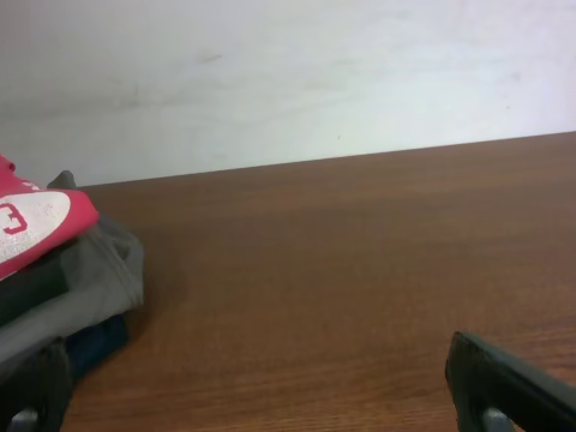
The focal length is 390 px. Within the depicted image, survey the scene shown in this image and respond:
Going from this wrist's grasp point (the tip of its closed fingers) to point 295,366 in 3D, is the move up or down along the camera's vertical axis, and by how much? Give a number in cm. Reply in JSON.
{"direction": "down", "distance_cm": 7.9}

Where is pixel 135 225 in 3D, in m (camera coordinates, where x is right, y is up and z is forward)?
(-0.197, -0.012, 0.489)

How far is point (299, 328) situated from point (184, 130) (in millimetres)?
376

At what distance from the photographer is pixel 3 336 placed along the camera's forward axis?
256 mm

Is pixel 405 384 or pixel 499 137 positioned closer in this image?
pixel 405 384

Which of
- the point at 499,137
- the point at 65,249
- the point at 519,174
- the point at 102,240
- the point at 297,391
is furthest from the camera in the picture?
the point at 499,137

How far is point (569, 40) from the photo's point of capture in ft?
1.904

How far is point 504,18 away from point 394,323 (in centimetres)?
47.7

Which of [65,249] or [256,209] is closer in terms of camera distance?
[65,249]

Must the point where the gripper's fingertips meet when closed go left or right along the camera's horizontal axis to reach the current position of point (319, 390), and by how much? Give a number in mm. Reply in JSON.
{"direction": "right", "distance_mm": 29}

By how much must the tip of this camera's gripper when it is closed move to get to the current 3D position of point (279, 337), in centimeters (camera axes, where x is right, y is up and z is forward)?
(-0.1, -6.6, 22.3)

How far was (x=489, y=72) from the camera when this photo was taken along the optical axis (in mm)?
590

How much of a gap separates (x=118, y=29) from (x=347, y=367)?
502mm

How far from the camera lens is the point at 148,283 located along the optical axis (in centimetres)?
38.5

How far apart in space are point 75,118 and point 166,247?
0.277m

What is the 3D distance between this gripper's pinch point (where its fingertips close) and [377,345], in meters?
0.235

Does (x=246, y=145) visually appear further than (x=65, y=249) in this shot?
Yes

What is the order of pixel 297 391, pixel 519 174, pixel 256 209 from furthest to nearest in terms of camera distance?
1. pixel 519 174
2. pixel 256 209
3. pixel 297 391

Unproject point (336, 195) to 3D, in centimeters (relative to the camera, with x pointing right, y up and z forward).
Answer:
(6.3, 2.8, 52.2)

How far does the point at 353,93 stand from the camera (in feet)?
1.904

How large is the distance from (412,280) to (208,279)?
0.643ft

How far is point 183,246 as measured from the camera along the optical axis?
0.439 meters

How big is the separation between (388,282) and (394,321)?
0.160ft

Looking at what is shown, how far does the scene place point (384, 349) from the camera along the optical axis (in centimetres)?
30.3

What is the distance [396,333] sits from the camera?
31.7cm

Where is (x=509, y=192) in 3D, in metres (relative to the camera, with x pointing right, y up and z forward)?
(0.273, 0.029, 0.498)

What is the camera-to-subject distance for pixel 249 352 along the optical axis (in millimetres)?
306
